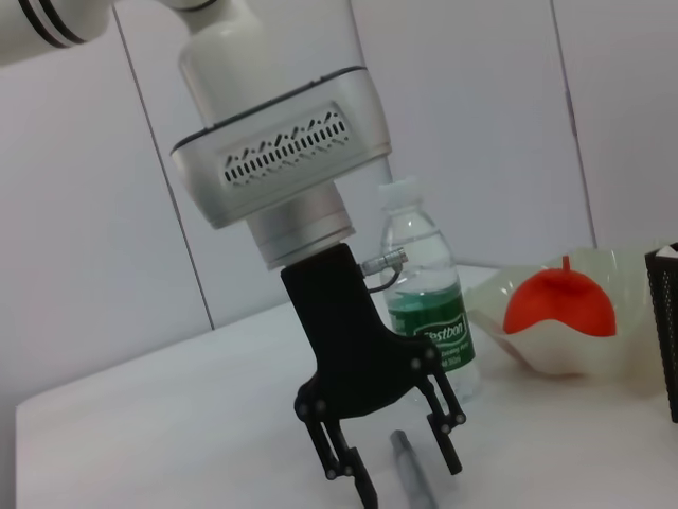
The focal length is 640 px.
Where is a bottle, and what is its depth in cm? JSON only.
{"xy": [425, 301], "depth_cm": 47.5}
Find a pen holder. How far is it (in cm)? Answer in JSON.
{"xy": [662, 269], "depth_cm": 36.5}
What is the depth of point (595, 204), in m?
0.679
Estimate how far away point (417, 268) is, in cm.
47.7
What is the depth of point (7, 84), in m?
0.786
